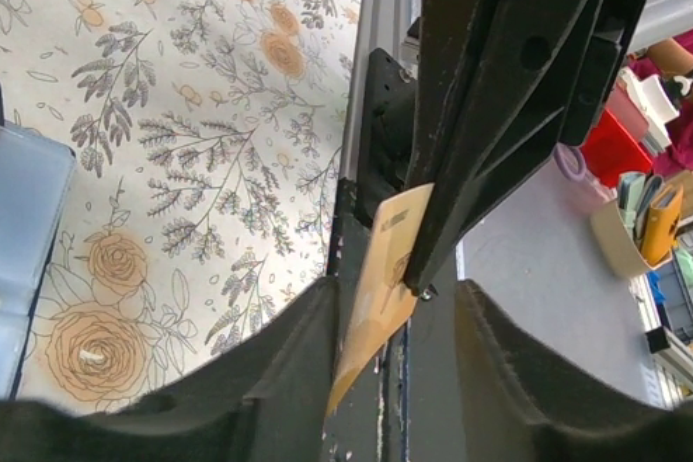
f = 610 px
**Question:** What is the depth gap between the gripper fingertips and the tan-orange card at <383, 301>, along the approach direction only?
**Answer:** 0.008 meters

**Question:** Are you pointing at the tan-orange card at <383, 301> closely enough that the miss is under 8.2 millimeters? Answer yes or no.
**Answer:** no

